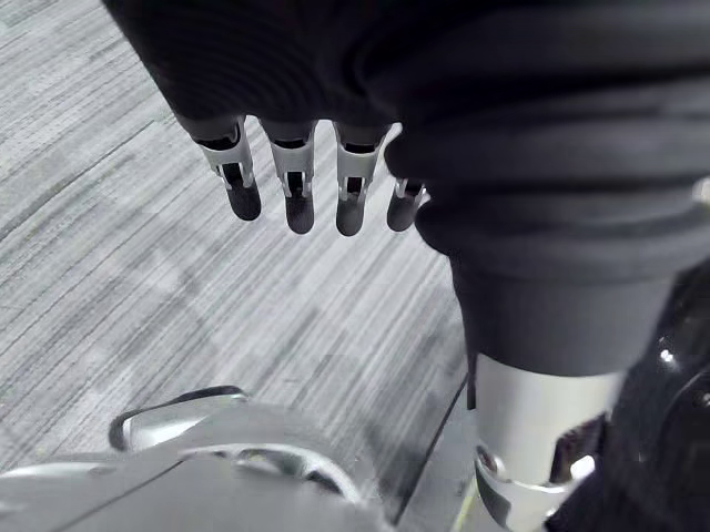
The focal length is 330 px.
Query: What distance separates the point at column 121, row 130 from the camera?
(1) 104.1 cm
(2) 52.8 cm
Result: (2)
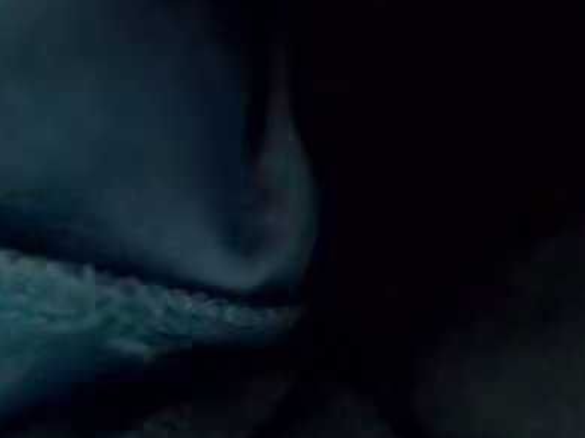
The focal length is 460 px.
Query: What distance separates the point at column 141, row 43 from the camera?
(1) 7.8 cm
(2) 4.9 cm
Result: (2)
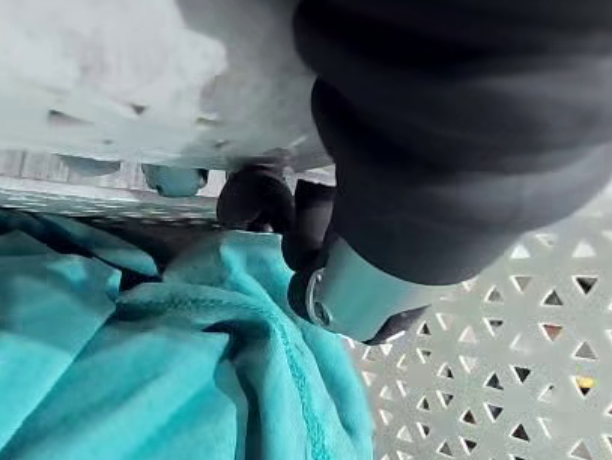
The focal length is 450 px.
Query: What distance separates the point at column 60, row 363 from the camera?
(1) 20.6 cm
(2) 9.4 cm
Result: (2)
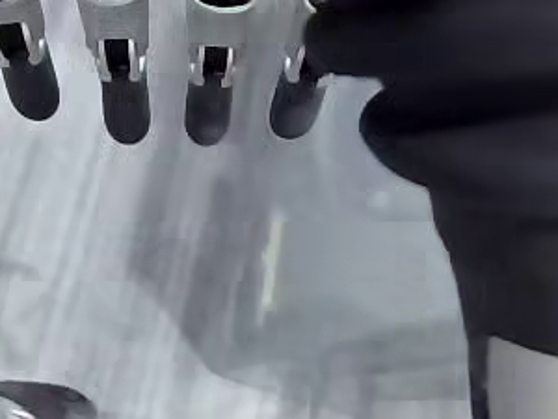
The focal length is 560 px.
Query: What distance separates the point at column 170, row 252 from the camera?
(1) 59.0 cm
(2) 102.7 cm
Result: (1)
